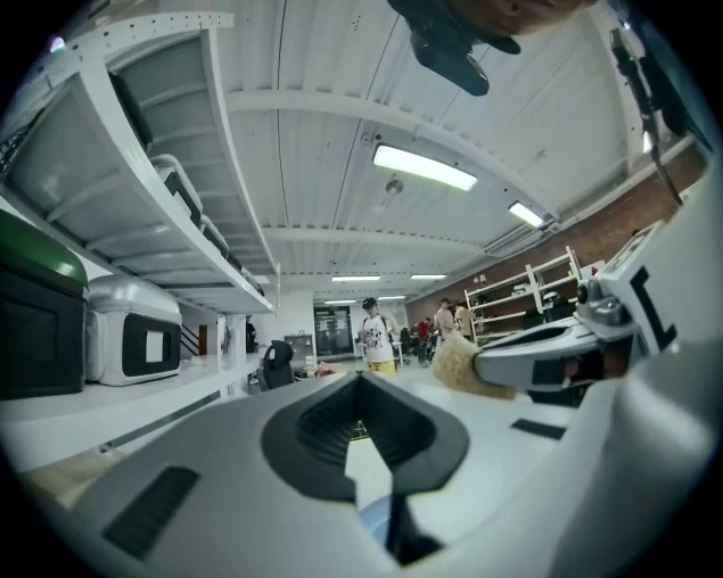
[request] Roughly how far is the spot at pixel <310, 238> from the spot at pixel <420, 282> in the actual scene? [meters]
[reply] 3.99m.
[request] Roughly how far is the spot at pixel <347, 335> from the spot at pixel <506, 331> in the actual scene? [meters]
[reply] 4.48m.
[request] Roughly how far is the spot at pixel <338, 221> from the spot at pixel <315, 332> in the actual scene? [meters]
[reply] 3.40m.
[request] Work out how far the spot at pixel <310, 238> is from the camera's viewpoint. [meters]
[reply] 2.65m.
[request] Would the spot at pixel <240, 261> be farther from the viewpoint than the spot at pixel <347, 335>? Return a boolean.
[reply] False
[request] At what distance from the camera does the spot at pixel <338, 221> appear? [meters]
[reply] 2.64m.
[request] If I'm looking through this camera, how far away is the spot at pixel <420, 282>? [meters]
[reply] 5.47m.
